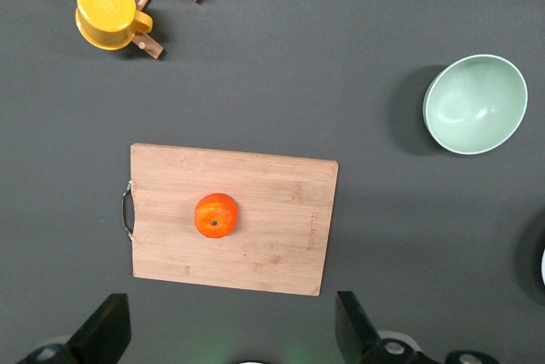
> What direction, left or right, puts the gripper in line with the cutting board at pixel column 274, row 251?
right
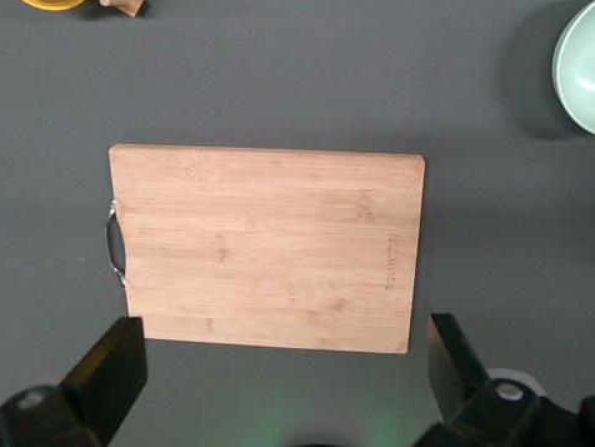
> What direction, left or right, puts the gripper in line with the cutting board at pixel column 283, row 248?
left
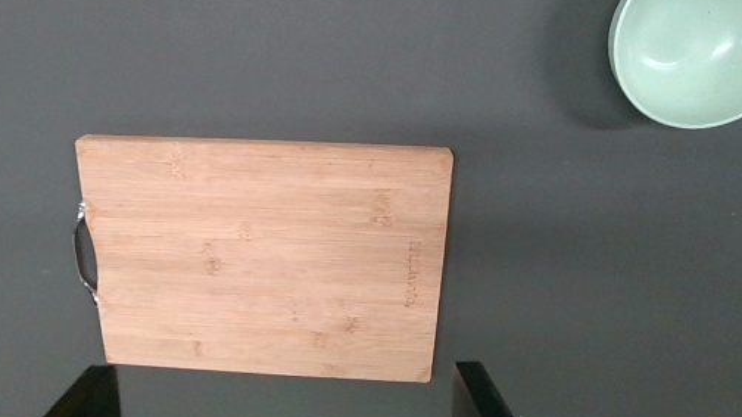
> What direction, left or right, puts the gripper in line with the cutting board at pixel column 278, row 258?
left
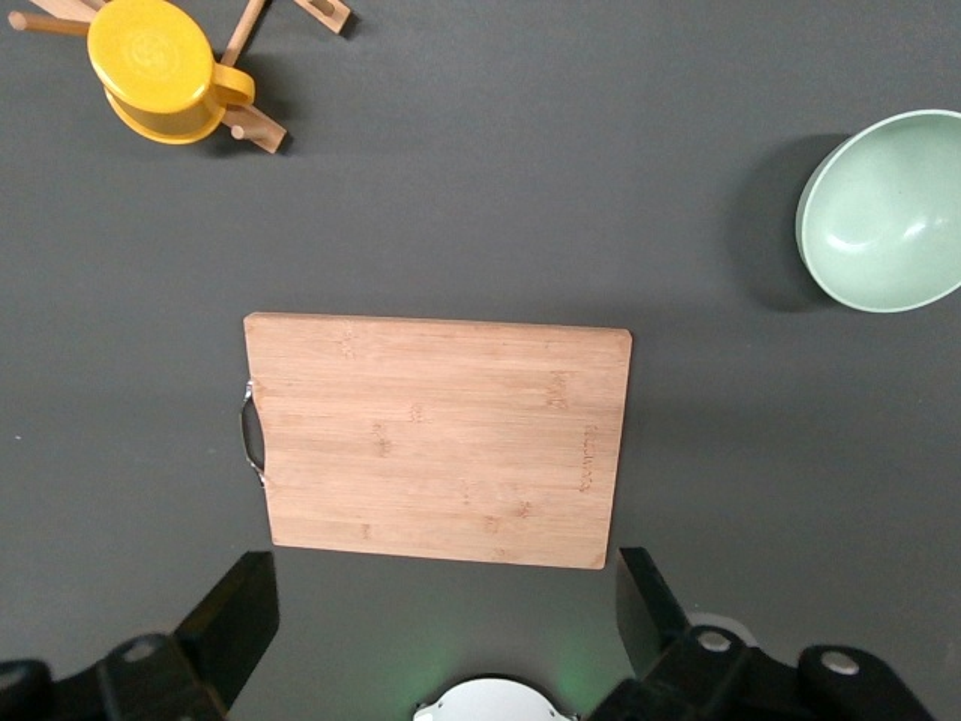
> What direction, left or right, puts the gripper in line with the cutting board at pixel column 428, row 439?
left
